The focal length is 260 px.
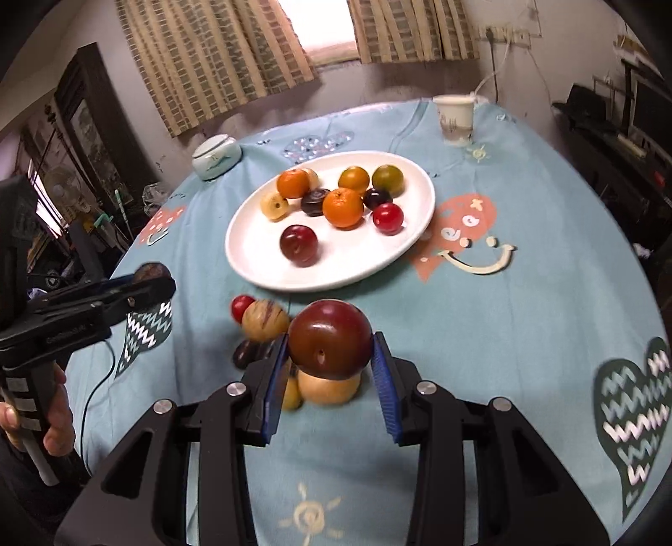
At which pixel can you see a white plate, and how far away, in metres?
(252, 256), 0.300 metres

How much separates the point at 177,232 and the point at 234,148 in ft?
0.93

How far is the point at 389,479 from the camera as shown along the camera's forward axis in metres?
0.13

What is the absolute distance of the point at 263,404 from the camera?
0.07m

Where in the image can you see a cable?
(97, 387)

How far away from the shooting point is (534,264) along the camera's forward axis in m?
0.19

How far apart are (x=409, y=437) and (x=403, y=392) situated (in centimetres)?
1.6

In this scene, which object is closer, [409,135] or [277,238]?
[277,238]

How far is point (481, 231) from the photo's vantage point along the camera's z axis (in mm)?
239

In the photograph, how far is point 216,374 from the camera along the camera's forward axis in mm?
221

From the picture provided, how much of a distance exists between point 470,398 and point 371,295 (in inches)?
4.91

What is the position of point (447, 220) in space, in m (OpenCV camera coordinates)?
(0.129, -0.060, 0.265)

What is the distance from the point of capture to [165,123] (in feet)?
3.34

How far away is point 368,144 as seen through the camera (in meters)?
0.44

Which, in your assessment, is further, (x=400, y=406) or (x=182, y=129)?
(x=182, y=129)

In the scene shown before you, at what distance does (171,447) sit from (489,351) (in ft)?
0.66

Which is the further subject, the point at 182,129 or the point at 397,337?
the point at 182,129

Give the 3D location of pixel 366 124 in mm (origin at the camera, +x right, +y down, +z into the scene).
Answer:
(74, -337, 506)

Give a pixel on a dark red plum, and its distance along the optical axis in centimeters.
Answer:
(330, 338), 10.3 centimeters

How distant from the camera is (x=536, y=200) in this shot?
0.23 metres
